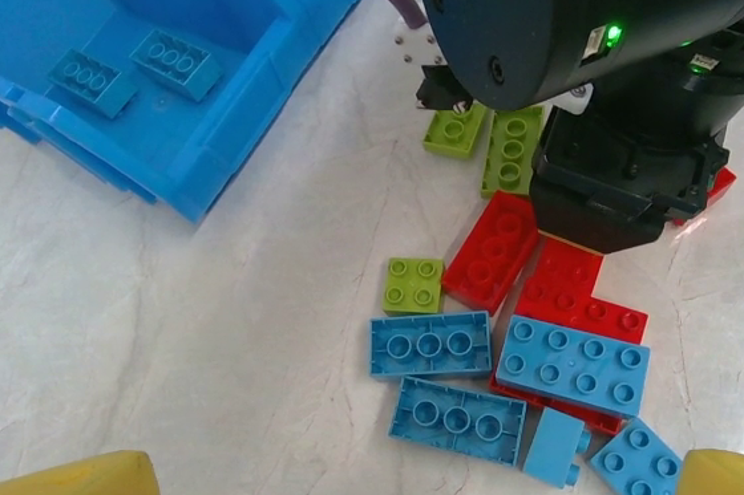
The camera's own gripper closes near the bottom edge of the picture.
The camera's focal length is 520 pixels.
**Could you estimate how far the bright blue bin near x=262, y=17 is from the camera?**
341 mm.

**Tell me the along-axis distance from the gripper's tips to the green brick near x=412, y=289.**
189 mm.

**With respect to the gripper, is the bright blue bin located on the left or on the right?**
Left.

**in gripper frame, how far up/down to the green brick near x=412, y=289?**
Down 58 mm.

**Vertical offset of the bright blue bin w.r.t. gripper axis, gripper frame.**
Up 79 mm.

